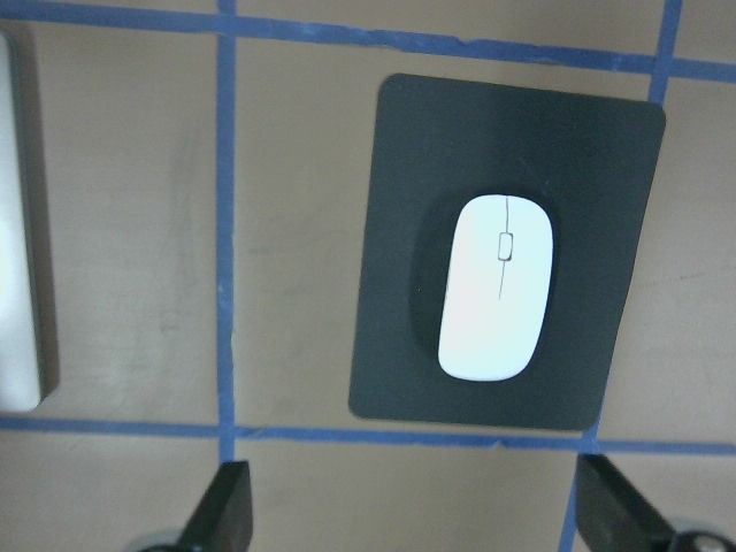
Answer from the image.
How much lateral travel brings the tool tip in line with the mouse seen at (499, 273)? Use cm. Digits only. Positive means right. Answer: 5.8
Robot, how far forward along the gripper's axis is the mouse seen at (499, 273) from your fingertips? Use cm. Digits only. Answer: 13.9
